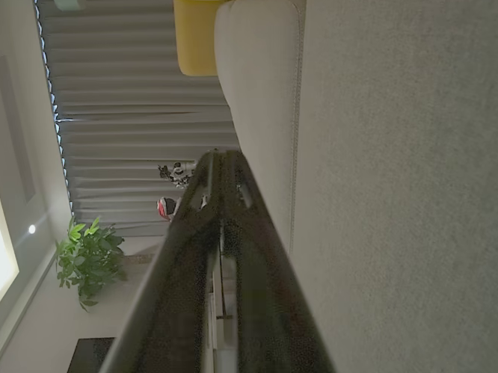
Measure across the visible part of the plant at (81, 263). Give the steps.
True size ≈ 67.8 cm
Endpoints: (60, 282), (116, 234)
Size in the image = √((116 - 60)² + (282 - 234)²) = 74 px
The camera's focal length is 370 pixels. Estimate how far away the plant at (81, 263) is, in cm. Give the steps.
Distance from the camera = focal length · true size / size in the image = 370 · 67.8 / 74 = 339.0 cm
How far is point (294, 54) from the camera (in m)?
0.612
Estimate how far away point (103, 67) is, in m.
3.810
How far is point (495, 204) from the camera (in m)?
0.144
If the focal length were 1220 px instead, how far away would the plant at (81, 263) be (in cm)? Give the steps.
Distance from the camera = focal length · true size / size in the image = 1220 · 67.8 / 74 = 1117.8 cm
